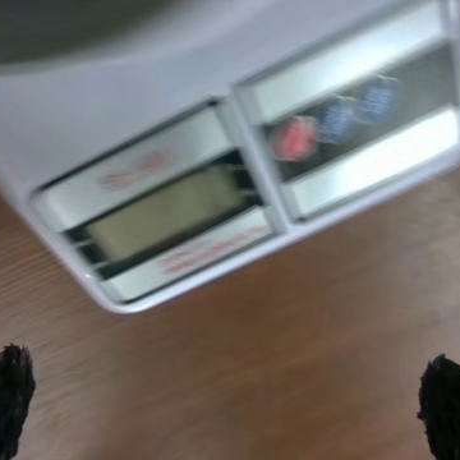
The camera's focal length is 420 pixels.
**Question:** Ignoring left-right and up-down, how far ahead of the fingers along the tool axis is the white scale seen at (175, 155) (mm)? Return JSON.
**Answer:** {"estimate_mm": 58}

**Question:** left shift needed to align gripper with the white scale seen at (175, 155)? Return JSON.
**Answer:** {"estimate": true}

